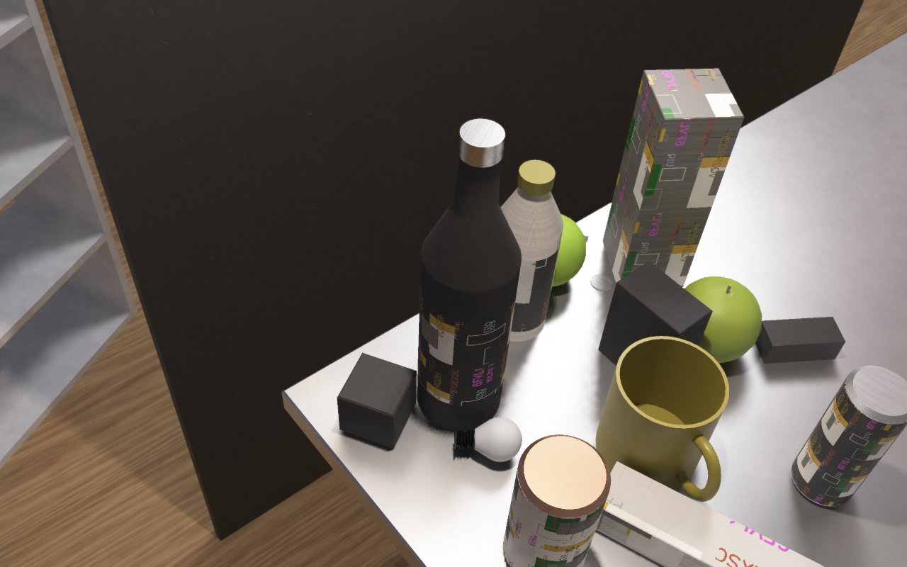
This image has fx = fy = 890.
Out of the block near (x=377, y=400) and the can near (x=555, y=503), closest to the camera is the can.
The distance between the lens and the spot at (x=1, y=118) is 157.7 cm.
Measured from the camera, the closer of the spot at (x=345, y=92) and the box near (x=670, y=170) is the box near (x=670, y=170).
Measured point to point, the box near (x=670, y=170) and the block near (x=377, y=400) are 32.7 cm apart.
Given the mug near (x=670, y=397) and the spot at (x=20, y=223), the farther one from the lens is the spot at (x=20, y=223).
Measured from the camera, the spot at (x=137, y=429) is 173.3 cm away.
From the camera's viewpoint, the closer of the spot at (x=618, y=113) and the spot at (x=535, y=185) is the spot at (x=535, y=185).
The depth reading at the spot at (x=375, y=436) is 76.7 cm.
